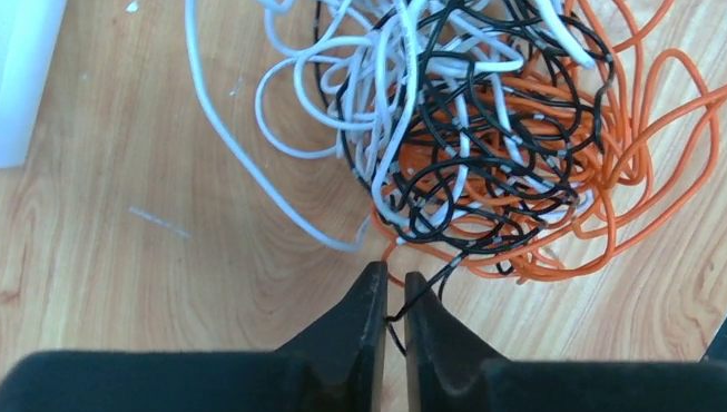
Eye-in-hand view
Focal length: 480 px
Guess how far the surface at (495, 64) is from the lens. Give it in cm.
11.2 centimeters

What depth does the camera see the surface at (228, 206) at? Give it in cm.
17.3 centimeters

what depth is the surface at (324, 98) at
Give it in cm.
16.0 centimeters

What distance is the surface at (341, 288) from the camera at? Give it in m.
0.178 meters

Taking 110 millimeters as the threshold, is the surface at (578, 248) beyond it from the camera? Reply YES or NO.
YES

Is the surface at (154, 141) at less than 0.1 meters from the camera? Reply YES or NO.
NO

